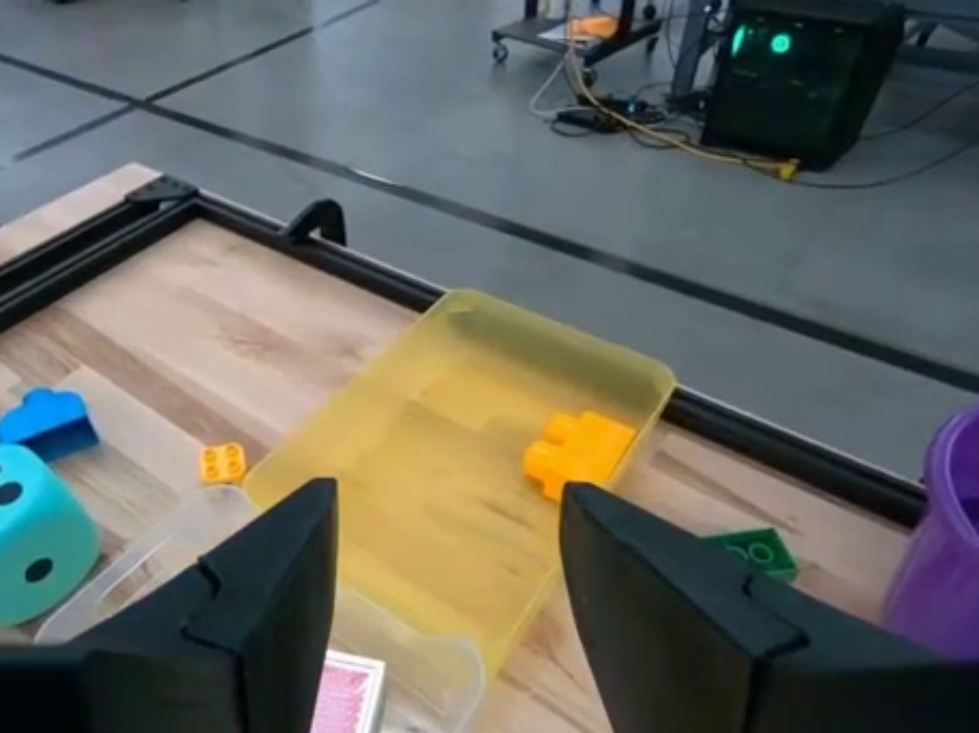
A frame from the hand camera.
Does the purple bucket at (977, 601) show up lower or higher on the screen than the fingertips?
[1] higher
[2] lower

2

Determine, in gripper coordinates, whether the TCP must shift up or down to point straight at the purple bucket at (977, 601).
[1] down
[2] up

1

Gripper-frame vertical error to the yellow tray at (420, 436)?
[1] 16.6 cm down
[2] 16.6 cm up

1

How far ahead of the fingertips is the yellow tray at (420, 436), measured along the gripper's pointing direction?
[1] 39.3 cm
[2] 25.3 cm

1

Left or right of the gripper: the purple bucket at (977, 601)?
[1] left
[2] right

2

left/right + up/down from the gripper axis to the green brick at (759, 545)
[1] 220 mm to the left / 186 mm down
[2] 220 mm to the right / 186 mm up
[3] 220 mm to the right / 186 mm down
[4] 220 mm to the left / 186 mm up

3

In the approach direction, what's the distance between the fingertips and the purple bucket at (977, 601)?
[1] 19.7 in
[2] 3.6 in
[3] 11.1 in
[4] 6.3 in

4

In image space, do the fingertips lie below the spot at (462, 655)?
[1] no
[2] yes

1

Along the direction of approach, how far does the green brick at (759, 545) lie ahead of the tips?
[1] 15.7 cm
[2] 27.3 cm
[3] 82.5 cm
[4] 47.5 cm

2

